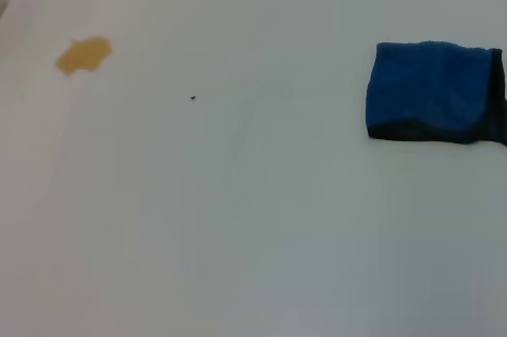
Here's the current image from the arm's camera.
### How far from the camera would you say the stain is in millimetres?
622 millimetres

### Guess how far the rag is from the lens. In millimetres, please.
586 millimetres

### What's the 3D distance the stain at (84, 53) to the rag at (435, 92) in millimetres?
328 millimetres

